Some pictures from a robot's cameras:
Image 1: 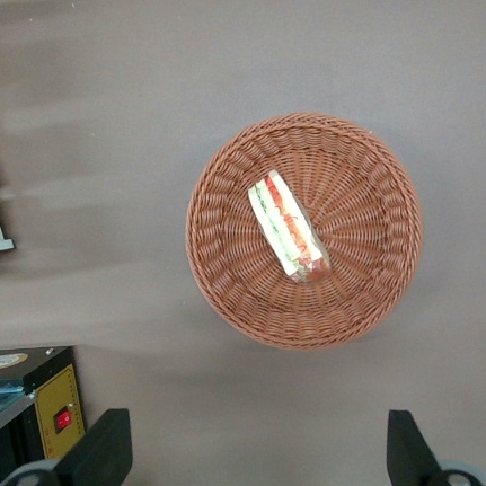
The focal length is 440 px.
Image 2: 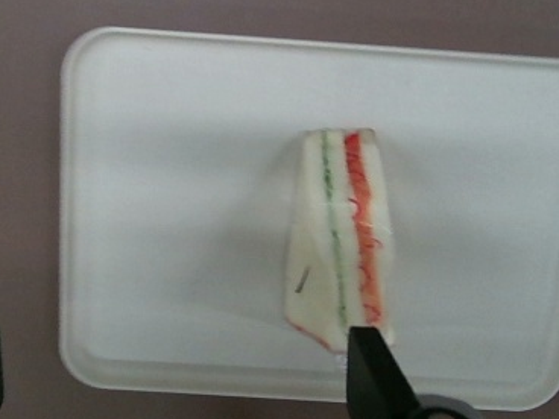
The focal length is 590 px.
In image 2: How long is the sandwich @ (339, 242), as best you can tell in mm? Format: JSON {"result_mm": 144}
